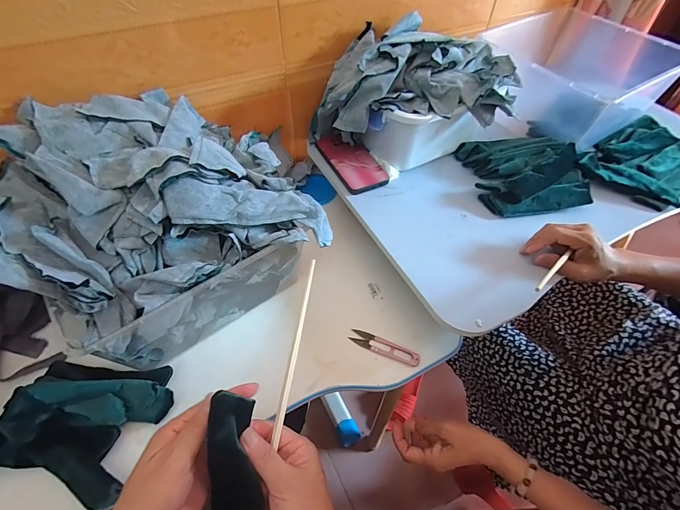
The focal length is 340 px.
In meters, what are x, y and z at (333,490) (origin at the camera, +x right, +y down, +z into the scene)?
(-0.017, 0.620, 0.904)

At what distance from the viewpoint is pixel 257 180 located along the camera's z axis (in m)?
0.443

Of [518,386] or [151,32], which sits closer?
[151,32]

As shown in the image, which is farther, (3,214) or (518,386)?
(518,386)

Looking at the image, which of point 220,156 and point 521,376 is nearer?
point 220,156

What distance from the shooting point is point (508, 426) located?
2.123 ft

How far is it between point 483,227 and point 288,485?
1.483 feet

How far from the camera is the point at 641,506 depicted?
46.6 cm

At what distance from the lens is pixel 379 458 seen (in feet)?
3.166

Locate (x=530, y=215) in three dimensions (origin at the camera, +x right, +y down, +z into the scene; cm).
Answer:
(32.1, -6.7, 58.0)

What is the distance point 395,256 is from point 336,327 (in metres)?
0.135

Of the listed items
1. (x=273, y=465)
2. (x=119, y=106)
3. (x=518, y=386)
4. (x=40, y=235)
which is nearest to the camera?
(x=273, y=465)

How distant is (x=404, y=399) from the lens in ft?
3.431

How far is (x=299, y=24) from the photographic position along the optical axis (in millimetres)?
556

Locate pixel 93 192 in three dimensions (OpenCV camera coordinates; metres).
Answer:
(-0.276, -0.070, 0.384)

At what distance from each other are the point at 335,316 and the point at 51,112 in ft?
1.483

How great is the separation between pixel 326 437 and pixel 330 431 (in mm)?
20

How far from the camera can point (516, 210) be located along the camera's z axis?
1.883 ft

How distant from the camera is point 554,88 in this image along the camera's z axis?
78.0cm

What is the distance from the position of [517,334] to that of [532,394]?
11.3cm

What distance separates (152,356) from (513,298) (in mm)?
487

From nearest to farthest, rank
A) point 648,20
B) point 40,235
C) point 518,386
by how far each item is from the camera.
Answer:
point 40,235
point 518,386
point 648,20

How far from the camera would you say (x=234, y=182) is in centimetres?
43.0
